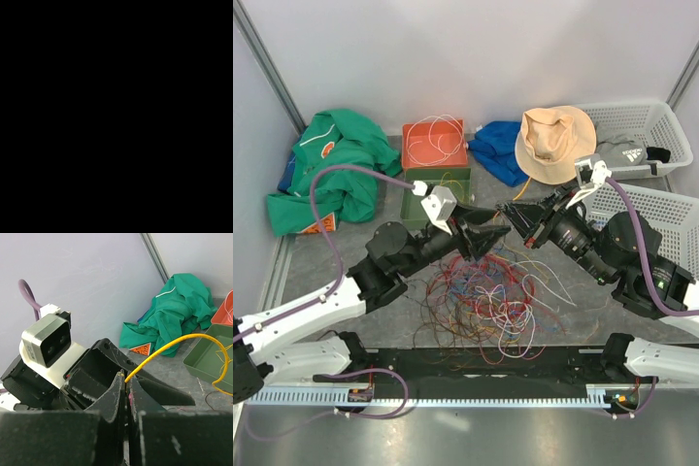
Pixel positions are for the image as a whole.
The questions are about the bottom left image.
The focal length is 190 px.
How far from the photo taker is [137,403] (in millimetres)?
84

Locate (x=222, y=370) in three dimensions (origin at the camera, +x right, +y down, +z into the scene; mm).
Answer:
(322, 64, 549)

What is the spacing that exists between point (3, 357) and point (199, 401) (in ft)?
2.171

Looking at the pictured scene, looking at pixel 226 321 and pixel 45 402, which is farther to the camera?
pixel 226 321

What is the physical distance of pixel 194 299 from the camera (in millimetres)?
663

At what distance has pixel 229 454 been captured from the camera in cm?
2.8

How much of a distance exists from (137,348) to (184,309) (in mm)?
252

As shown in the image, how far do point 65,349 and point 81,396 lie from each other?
6.1 cm

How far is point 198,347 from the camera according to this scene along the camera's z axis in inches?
23.89

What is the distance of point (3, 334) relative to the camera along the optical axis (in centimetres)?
66.6

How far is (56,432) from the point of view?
0.105 ft

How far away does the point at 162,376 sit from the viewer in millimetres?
669

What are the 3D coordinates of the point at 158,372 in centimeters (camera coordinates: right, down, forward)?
(15.7, 8.5, 69.2)

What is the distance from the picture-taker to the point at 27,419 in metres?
0.034

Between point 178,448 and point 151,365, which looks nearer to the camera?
point 178,448

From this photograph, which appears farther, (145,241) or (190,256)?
(145,241)

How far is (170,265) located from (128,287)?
0.226 metres

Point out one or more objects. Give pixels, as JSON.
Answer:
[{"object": "yellow cable", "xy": [178, 339]}]
